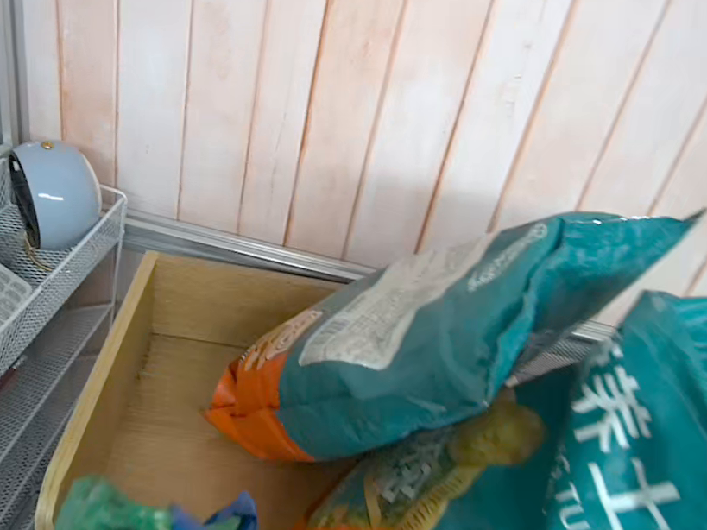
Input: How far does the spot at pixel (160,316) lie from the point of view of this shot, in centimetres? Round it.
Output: 52 centimetres
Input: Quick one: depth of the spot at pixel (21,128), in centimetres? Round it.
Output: 56 centimetres
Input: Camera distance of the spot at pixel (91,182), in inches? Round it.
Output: 19 inches
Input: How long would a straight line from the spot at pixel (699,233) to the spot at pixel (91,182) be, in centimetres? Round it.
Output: 57 centimetres
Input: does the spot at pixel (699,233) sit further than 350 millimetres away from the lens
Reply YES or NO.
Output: YES
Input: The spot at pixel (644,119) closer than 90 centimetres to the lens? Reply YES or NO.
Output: YES
